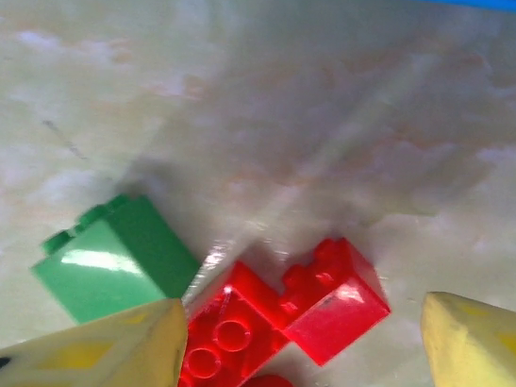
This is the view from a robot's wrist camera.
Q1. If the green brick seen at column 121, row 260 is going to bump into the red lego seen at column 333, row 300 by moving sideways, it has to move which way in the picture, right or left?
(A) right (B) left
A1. A

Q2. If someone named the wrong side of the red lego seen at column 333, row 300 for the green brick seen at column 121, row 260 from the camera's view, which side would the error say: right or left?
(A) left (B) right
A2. B

